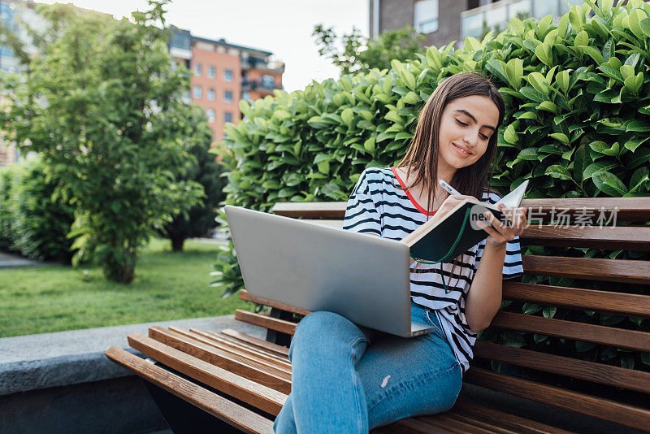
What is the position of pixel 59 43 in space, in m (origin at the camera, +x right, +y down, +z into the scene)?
(-3.32, -2.17, 6.12)

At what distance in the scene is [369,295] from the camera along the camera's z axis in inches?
54.5

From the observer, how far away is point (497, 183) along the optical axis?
7.16 ft

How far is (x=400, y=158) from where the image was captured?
2.58m

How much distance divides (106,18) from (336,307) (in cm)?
642

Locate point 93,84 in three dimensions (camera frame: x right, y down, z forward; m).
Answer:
(-2.89, -1.64, 6.09)

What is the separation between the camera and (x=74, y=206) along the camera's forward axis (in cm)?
871

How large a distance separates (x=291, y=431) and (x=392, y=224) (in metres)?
0.80

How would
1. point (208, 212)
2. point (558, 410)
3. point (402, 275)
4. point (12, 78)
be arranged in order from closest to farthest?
point (402, 275) < point (558, 410) < point (12, 78) < point (208, 212)

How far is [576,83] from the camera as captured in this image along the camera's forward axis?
75.1 inches

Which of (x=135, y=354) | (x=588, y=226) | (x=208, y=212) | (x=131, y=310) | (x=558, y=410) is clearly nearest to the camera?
(x=588, y=226)

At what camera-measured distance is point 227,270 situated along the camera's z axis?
3.62m

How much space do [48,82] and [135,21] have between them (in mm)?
1288

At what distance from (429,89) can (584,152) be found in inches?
32.4

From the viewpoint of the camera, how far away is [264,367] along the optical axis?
1.90 metres

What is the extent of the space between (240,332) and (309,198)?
0.94 metres

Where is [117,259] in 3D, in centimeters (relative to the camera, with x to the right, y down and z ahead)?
(-262, 54, 618)

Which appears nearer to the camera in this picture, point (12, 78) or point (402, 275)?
point (402, 275)

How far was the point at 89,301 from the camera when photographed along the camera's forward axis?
16.1ft

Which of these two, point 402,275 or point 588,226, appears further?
point 588,226

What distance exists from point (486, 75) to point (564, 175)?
0.58 metres

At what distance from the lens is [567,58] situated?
6.41 ft

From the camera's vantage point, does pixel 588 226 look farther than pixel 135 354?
No
